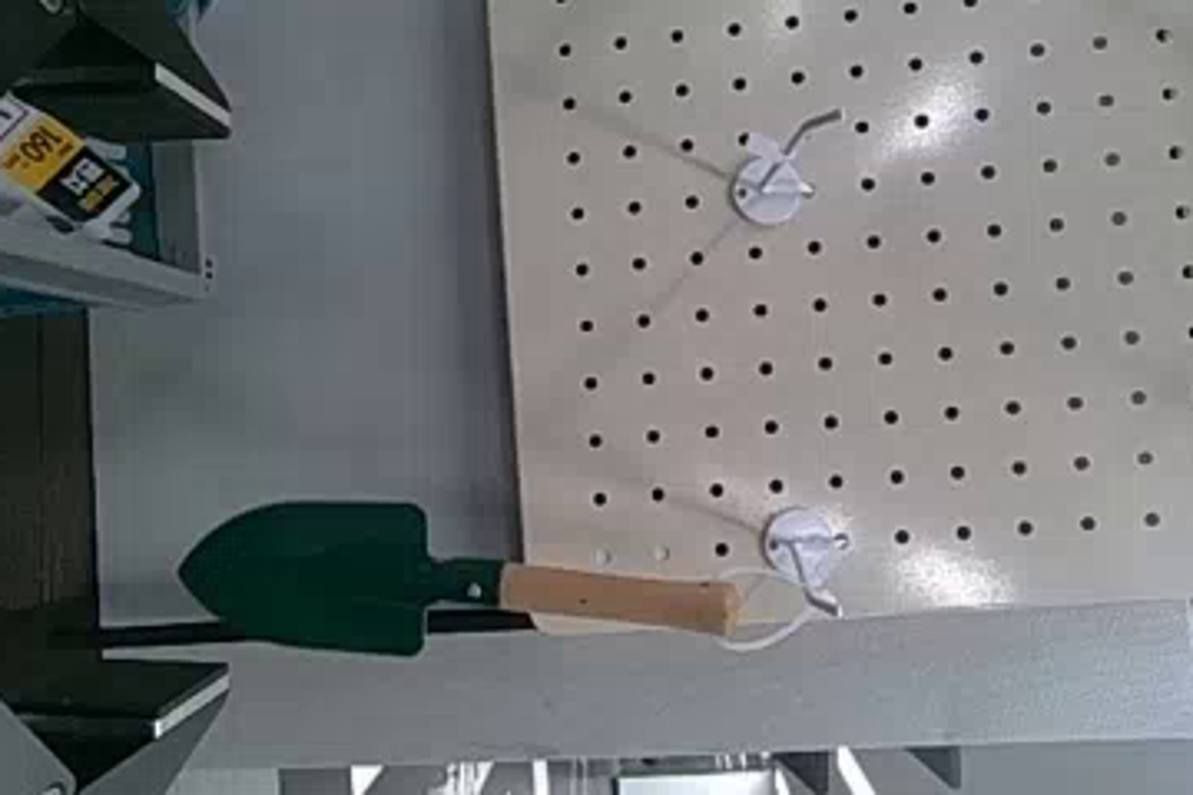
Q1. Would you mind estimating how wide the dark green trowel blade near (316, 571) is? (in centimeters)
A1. The dark green trowel blade near (316, 571): about 5.7 cm.

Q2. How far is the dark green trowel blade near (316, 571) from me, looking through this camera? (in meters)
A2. About 0.269 m.

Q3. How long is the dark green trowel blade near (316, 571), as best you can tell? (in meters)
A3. My estimate is 0.101 m.

